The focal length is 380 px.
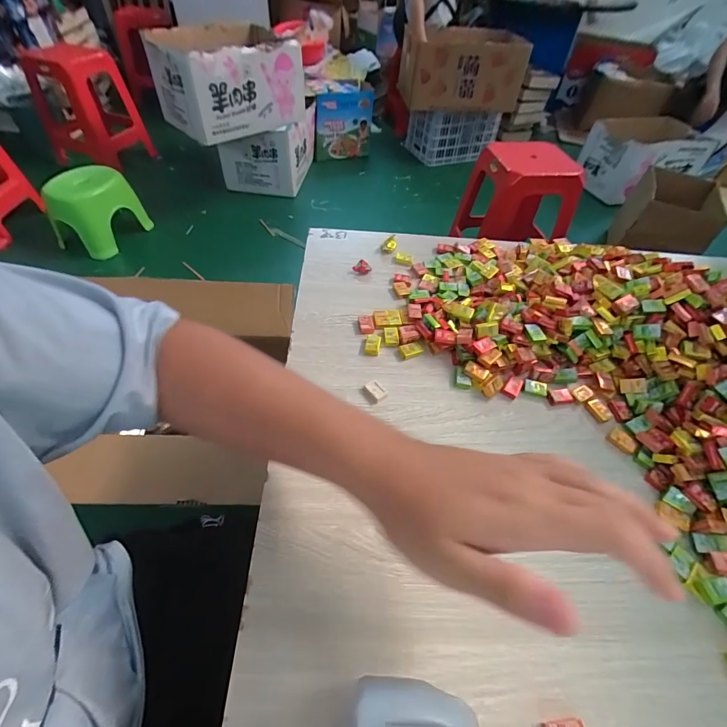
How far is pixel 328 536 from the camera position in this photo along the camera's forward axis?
327 millimetres

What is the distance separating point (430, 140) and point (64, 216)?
176.1 centimetres

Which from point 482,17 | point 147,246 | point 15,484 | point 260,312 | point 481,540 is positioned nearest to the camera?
point 481,540

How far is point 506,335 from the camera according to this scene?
458mm

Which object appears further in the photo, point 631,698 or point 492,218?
point 492,218

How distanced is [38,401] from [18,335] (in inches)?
1.81

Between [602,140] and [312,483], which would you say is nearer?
[312,483]

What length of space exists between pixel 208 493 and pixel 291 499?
410 mm

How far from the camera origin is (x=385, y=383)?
1.435ft

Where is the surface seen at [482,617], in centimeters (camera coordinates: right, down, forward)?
(9.4, 20.0, 29.9)

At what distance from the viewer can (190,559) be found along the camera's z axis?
55.9 centimetres

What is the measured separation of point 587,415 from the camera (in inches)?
17.05

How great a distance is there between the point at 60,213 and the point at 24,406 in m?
1.70

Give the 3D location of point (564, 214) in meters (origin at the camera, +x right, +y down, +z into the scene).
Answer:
(0.731, -0.541, 1.378)

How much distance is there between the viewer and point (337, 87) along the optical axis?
211.8 centimetres

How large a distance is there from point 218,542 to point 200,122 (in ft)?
5.48

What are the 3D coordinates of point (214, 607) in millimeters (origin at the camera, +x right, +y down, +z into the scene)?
(-211, 345, 536)

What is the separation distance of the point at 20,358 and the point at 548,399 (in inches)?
18.42

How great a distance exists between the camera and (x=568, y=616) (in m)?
0.16

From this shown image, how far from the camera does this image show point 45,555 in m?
0.25

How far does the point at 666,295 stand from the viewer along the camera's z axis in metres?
0.45

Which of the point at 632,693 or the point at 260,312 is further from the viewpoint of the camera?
the point at 260,312

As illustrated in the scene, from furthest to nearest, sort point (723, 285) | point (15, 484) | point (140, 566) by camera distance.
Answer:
point (140, 566)
point (723, 285)
point (15, 484)
